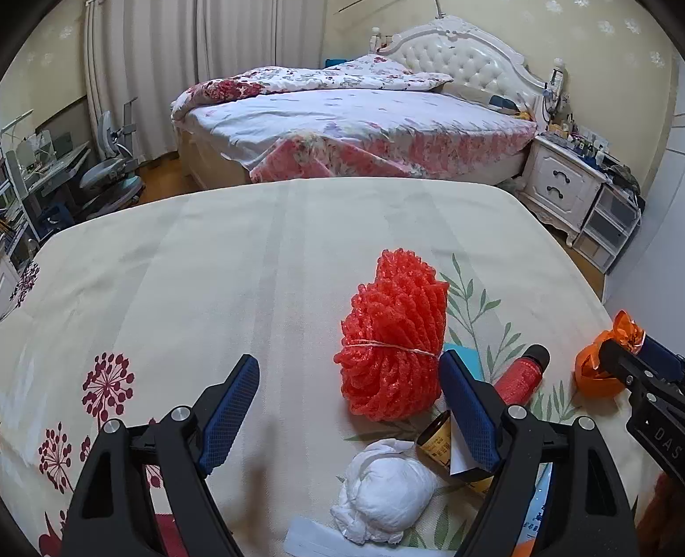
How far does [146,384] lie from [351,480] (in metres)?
0.136

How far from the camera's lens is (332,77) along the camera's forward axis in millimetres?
1105

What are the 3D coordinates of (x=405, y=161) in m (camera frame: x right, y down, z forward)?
(0.161, -0.303, 0.642)

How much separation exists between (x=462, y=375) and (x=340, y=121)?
23.35 inches

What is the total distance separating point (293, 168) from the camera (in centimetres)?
41.6

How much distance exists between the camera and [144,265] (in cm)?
20.1

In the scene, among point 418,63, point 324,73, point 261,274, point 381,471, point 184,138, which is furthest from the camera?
point 418,63

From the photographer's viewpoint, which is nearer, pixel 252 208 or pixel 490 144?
pixel 252 208

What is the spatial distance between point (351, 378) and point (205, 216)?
23.3cm

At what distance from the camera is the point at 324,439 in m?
0.119

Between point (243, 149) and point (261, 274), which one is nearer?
point (261, 274)

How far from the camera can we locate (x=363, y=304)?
0.117 m

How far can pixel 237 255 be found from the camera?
0.210 meters

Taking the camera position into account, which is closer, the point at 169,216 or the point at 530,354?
the point at 530,354

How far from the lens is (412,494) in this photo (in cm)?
7.4

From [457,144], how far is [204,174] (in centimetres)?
126.1

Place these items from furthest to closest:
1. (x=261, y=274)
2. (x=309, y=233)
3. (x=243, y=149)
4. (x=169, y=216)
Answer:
(x=243, y=149) > (x=169, y=216) > (x=309, y=233) > (x=261, y=274)

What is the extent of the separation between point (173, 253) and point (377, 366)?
20.9 centimetres

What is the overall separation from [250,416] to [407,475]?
85 mm

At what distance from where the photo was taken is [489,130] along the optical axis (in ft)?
2.861

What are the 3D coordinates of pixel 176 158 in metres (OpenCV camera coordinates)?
(-1.613, -1.174, 2.091)

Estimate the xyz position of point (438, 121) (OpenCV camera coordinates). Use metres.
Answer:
(0.297, -0.499, 0.714)

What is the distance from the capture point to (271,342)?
0.158 m
